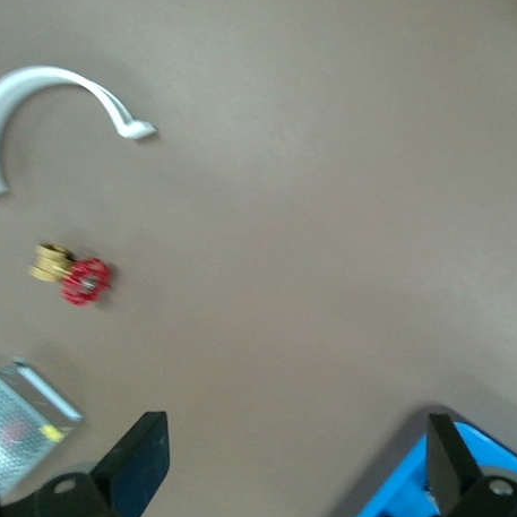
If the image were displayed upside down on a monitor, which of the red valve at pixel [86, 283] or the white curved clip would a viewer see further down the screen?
the white curved clip
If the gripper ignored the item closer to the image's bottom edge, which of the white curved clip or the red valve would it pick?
the white curved clip
